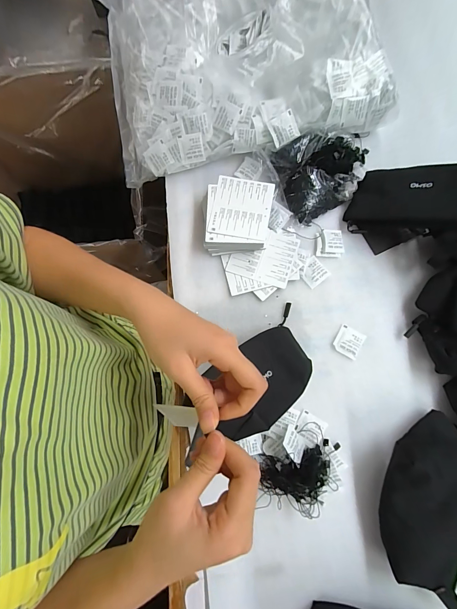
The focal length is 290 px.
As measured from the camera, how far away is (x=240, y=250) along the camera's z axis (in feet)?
1.545

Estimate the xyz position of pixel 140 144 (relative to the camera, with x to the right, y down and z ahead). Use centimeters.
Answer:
(-15.2, -27.4, 50.6)

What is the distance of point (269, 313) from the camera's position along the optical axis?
0.452 m

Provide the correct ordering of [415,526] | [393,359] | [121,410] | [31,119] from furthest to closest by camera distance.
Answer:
[31,119]
[393,359]
[415,526]
[121,410]

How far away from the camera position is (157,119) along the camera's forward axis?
48.0 cm

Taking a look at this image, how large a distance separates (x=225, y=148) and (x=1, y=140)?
871mm

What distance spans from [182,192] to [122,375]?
0.334 meters

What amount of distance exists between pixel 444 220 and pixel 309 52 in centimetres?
35.8

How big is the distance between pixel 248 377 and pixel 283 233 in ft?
1.068

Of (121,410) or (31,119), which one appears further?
(31,119)

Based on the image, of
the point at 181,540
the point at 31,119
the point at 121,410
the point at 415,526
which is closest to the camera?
the point at 181,540

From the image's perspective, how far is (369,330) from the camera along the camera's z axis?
1.463 ft

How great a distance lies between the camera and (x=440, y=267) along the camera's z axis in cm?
43.8

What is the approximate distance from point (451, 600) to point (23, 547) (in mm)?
495

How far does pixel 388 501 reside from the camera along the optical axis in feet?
1.152

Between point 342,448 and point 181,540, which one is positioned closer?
point 181,540

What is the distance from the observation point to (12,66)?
0.704 meters

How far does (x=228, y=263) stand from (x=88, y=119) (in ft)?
2.460

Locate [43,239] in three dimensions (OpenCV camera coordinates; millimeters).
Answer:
(-205, -71, 320)

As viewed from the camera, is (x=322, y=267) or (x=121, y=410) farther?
(x=322, y=267)

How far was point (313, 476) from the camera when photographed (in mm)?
358

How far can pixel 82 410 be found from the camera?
251 mm

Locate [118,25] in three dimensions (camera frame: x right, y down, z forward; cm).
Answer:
(-19.3, -48.7, 52.5)
